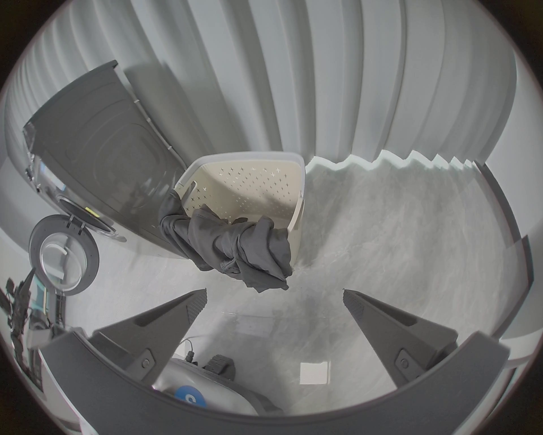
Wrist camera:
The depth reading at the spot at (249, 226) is 27.8 centimeters.
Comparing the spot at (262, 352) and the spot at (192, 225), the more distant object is the spot at (262, 352).
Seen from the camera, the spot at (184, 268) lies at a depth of 65.4 centimeters.
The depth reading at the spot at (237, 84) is 45.2 centimeters.
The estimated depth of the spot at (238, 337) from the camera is 45.7 centimeters.
